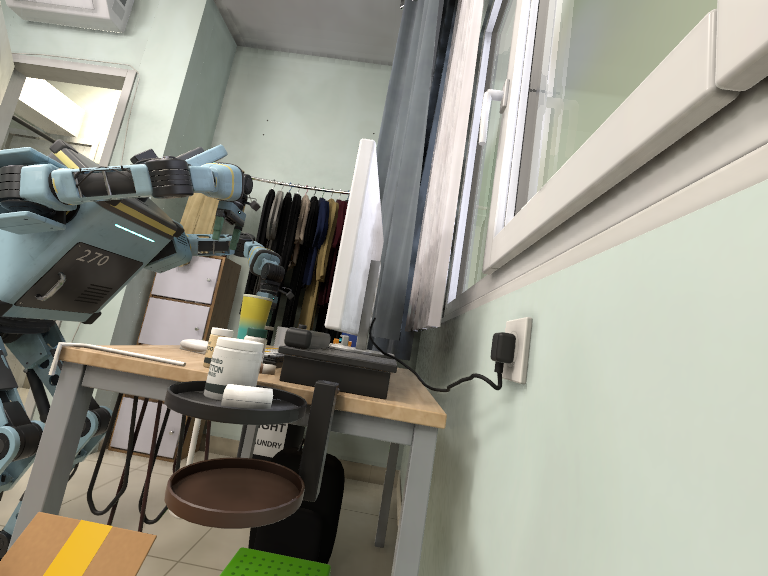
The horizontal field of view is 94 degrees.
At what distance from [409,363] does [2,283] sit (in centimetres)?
184.5

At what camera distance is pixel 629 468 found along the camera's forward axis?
0.240 meters

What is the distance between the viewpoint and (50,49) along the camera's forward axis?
7.303 feet

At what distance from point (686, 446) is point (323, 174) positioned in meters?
2.532

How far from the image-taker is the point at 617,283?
287 mm

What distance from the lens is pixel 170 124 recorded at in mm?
2126

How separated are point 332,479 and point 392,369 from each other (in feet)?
2.676

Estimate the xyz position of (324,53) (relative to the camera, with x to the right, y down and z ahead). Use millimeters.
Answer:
(-435, -1713, 2610)

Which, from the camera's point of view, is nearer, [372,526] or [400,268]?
[400,268]

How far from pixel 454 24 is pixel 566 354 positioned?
183.2 centimetres

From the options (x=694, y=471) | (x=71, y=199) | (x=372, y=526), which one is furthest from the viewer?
(x=372, y=526)

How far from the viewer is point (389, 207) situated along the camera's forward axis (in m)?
1.617

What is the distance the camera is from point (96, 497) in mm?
1518

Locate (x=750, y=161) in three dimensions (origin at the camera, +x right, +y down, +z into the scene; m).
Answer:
(0.204, -0.071, 0.199)

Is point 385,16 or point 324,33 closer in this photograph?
point 385,16

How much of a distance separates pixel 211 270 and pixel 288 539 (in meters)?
1.521

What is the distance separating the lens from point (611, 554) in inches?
9.62

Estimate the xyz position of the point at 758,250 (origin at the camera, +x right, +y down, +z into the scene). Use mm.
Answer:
(185, -18, 176)

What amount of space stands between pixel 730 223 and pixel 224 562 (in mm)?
1632

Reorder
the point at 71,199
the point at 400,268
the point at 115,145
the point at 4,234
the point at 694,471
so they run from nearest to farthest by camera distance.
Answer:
the point at 694,471
the point at 71,199
the point at 4,234
the point at 400,268
the point at 115,145

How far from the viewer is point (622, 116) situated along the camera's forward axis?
306 millimetres

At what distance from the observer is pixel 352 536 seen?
1550 millimetres

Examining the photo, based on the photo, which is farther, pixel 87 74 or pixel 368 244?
pixel 87 74
